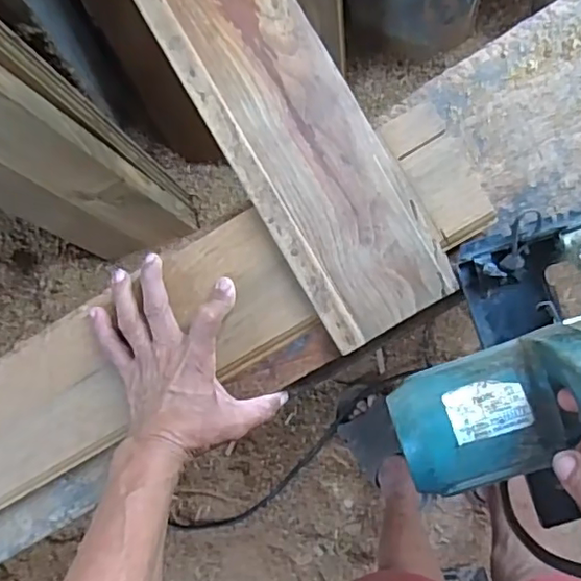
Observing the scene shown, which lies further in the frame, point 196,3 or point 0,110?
point 0,110

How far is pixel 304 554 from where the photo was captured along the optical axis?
1234 millimetres

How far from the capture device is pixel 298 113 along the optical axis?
20.68 inches

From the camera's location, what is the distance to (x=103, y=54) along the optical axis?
36.97 inches

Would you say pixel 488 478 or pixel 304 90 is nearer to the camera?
pixel 488 478

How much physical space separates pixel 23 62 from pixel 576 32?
1.866 ft

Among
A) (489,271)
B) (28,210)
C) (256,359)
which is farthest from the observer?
(28,210)

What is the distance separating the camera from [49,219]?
1.00m

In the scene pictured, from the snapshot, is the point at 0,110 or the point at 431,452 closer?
the point at 431,452

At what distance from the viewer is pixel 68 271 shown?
1.08m

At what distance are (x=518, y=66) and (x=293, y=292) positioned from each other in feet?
0.91

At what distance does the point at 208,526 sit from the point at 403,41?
99.7 centimetres

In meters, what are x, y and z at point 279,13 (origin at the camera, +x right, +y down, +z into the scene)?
(-0.009, -0.233, 0.521)

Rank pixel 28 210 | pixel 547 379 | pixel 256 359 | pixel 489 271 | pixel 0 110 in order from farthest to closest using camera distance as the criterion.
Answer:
pixel 28 210, pixel 0 110, pixel 256 359, pixel 489 271, pixel 547 379

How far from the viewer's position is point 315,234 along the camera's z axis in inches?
20.89

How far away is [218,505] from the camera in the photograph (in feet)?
4.18

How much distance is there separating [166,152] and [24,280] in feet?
1.08

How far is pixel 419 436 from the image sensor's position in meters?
0.41

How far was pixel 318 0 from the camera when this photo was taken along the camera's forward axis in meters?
0.78

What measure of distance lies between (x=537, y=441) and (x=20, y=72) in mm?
645

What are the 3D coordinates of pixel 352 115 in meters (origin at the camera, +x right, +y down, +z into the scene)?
(0.052, -0.147, 0.518)

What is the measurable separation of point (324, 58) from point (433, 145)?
0.381ft

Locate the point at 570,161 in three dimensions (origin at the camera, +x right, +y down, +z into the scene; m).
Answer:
(0.245, -0.113, 0.529)
